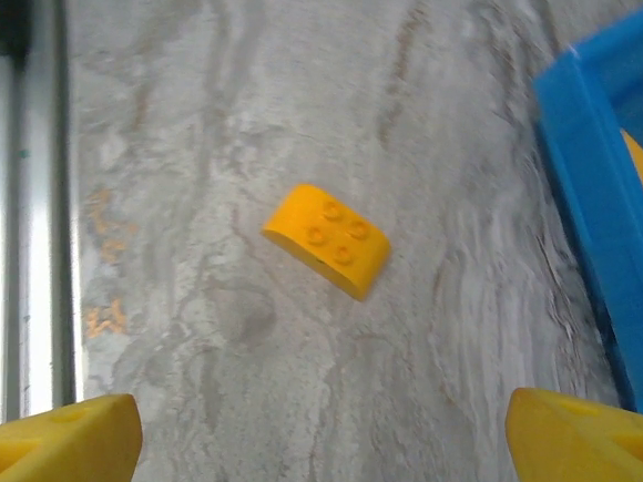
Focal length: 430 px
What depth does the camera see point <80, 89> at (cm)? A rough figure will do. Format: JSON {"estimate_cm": 22}
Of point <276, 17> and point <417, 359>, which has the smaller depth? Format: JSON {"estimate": "point <417, 359>"}
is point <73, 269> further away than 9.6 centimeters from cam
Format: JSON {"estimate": true}
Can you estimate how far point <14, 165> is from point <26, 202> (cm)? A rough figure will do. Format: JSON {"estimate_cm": 2}
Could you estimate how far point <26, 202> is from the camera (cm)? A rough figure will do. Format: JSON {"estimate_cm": 20}
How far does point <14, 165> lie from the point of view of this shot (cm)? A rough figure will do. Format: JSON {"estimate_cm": 20}
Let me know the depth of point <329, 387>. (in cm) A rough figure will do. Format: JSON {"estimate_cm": 21}
